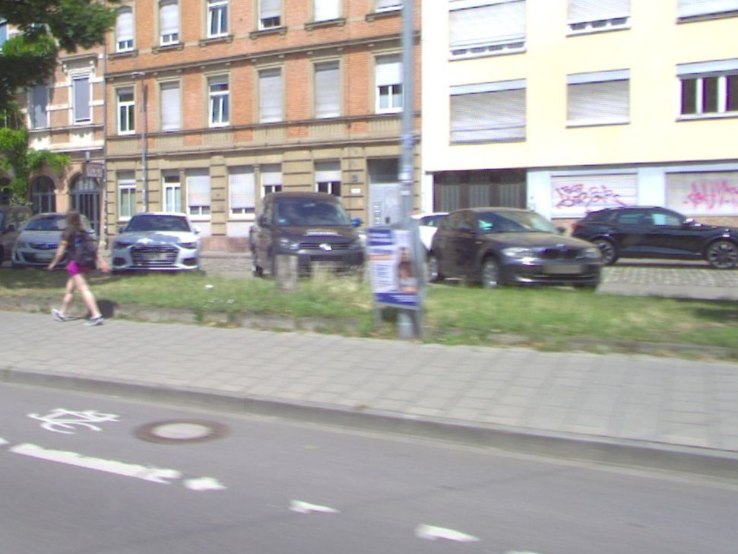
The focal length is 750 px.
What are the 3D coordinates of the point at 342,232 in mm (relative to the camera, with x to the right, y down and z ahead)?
(-512, -793, 13945)

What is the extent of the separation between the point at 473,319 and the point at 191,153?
22.5 meters

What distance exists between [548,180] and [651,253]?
17.4 ft

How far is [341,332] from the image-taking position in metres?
9.16

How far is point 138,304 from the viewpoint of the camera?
10.6 meters

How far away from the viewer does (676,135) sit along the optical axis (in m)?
23.8

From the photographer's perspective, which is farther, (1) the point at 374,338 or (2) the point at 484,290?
(2) the point at 484,290

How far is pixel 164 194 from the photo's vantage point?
30.3 meters

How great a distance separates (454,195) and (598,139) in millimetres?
4700

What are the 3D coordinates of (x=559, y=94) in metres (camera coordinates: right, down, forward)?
(5.85, -5.52, 24.76)

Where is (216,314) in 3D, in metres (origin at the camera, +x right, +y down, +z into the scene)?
(-2.04, 0.49, 9.89)

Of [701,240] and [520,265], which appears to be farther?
[701,240]

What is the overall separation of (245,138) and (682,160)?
1467 cm

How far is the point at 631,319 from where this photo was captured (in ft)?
31.9

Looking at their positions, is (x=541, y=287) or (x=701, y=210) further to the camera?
(x=701, y=210)

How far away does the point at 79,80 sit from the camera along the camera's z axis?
31.3 meters

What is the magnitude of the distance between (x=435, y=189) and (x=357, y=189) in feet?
8.93

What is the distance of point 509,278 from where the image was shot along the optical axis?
12.1 m

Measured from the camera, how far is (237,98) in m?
28.6

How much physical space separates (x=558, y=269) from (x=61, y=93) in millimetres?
26920

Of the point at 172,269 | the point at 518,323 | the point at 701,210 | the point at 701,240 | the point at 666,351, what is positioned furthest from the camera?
the point at 701,210

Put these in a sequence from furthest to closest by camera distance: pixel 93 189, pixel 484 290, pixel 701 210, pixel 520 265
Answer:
pixel 93 189 > pixel 701 210 > pixel 484 290 > pixel 520 265

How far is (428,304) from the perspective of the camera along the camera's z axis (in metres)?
10.4
